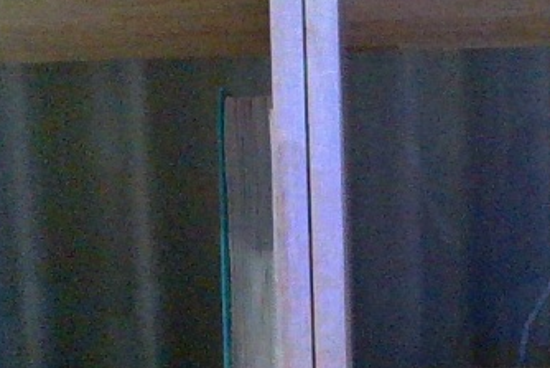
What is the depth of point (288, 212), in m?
0.367
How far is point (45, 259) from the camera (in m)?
0.762
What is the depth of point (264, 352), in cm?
46.8
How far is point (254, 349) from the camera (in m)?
0.473
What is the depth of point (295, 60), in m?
0.357
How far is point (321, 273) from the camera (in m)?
0.367
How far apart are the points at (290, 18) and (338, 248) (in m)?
0.129
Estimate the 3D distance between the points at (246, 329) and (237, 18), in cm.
21.6
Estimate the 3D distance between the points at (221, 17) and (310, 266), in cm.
15.0
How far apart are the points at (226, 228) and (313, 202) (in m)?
0.116
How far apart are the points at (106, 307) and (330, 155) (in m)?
0.479
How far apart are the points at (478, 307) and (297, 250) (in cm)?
56.6
